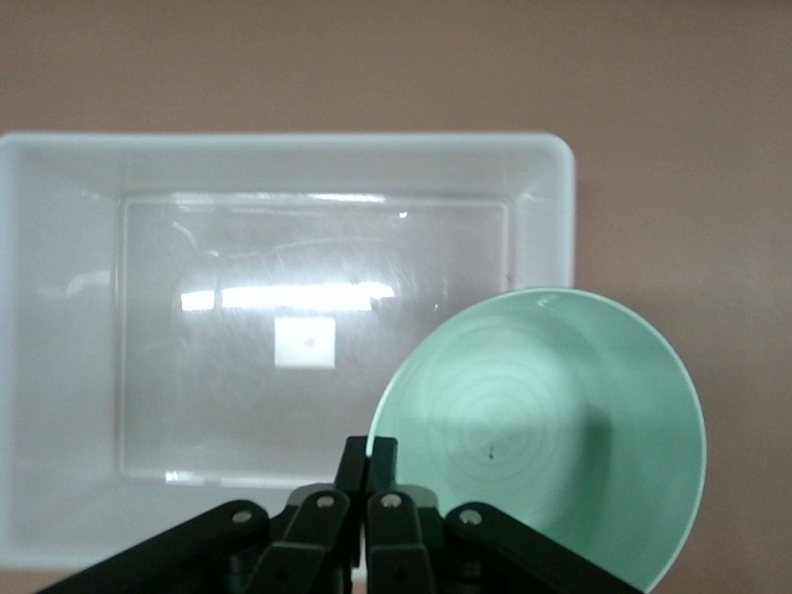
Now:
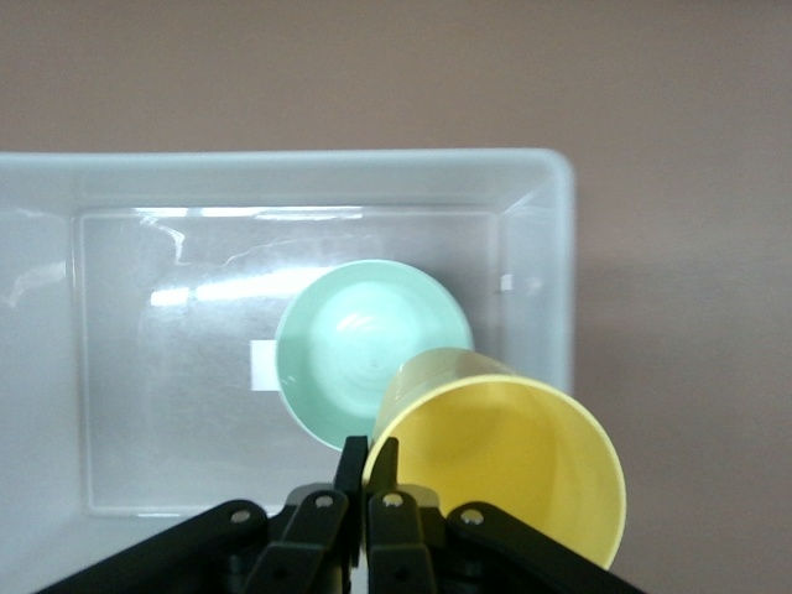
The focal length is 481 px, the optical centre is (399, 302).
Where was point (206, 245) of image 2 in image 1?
[237, 230]
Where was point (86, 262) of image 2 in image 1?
[128, 244]
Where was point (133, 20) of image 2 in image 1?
[180, 26]
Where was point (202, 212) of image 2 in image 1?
[234, 198]
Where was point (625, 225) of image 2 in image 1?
[635, 220]
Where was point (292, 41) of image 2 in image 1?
[322, 44]
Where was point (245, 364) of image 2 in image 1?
[268, 342]
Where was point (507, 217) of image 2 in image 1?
[520, 209]
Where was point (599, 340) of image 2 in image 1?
hidden
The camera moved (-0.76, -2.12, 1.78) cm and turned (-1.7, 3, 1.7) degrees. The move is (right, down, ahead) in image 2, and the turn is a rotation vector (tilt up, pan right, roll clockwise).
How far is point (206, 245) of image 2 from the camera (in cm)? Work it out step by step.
Match in image 1: (237, 230)
Lens distortion: small
Without the rotation = (237, 230) rotated by (1.7, -3, -1.7) degrees = (205, 219)
Parallax in y = 219 - 245 = -26 px
Pixels from centre = 219 - 302 = -83 px
Depth = (focal length * move down - pixels from centre * move ahead) / parallax = (481 * (-2.12) - (-83) * 1.78) / (-26) = (-1019.72 - (-147.74)) / (-26) = -871.98 / (-26) = 33.5 cm
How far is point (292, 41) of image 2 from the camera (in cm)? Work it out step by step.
Match in image 1: (322, 44)
Lens distortion: small
Without the rotation = (322, 44) rotated by (1.7, -3, -1.7) degrees = (286, 25)
Parallax in y = 25 - 41 = -16 px
Pixels from centre = 25 - 302 = -277 px
Depth = (focal length * move down - pixels from centre * move ahead) / parallax = (481 * (-2.12) - (-277) * 1.78) / (-16) = (-1019.72 - (-493.06)) / (-16) = -526.66 / (-16) = 32.9 cm
